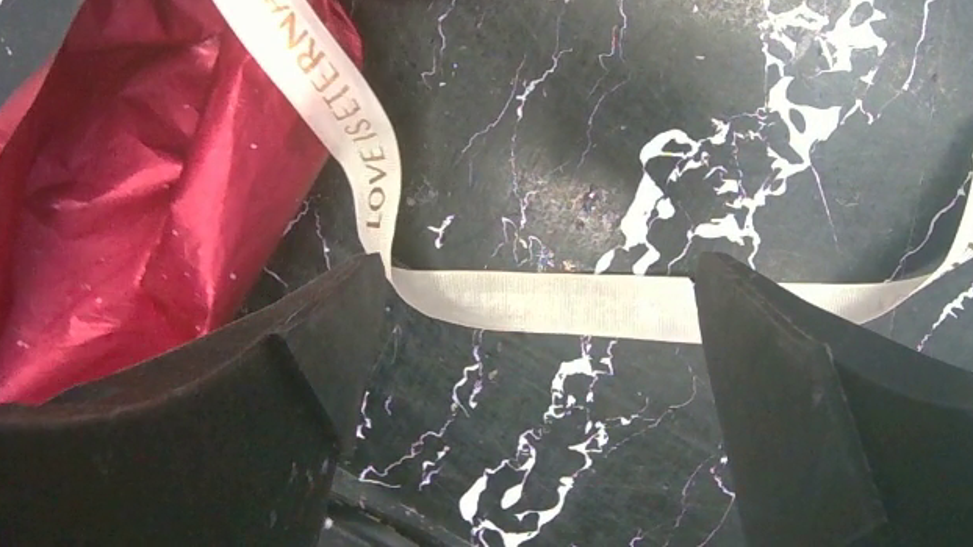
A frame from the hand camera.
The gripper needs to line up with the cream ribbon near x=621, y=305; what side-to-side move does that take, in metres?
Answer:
0.04 metres right, approximately.
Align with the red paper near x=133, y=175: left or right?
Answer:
It's left for the red paper near x=133, y=175.
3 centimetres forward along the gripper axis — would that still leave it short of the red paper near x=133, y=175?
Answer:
yes
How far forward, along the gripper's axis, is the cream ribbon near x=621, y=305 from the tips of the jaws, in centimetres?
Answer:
Around 6 centimetres forward.
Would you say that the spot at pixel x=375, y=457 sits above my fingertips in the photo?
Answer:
No.
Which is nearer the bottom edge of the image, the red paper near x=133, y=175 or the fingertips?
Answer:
The fingertips are closer to the bottom edge than the red paper near x=133, y=175.
